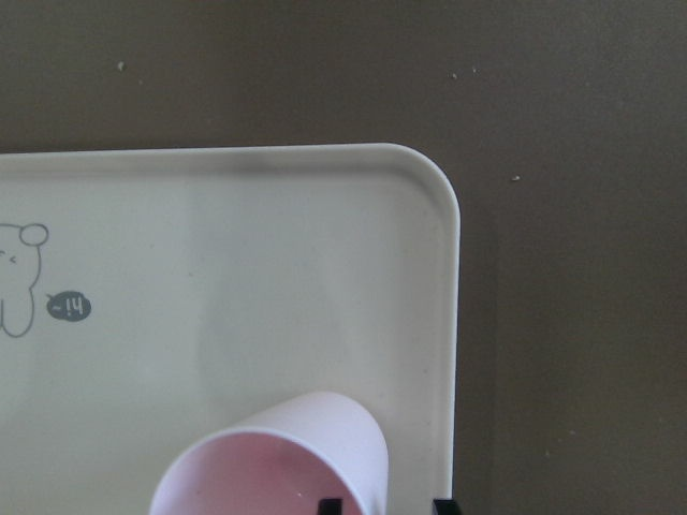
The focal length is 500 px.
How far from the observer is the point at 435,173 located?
0.698 feet

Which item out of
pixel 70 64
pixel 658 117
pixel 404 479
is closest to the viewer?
pixel 658 117

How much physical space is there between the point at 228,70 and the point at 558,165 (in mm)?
163

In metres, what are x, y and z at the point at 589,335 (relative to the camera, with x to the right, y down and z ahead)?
(0.103, 0.033, 0.208)

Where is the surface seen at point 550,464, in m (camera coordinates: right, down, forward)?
(0.088, 0.089, 0.212)

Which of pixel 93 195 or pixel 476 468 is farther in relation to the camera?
pixel 93 195

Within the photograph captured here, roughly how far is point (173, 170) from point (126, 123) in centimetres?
3.9

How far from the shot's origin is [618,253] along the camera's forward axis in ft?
0.675

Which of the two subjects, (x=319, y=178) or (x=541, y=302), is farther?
(x=319, y=178)

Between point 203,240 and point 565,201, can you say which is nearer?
point 565,201

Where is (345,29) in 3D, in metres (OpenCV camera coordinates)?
(0.000, -0.106, 0.233)

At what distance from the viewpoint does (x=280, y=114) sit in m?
0.240

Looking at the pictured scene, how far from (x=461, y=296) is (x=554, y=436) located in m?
0.070

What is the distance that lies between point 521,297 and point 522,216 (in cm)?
3.5

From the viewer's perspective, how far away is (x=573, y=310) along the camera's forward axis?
0.210 m

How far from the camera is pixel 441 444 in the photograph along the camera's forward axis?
0.220 meters

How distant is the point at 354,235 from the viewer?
23.0cm

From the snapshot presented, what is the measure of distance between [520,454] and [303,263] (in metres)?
0.128

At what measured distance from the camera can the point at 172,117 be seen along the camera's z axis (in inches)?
10.00

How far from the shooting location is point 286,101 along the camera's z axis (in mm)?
240

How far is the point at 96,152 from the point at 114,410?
0.136 m

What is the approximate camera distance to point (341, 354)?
9.13 inches

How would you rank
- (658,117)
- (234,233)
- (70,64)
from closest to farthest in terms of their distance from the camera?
(658,117) < (234,233) < (70,64)
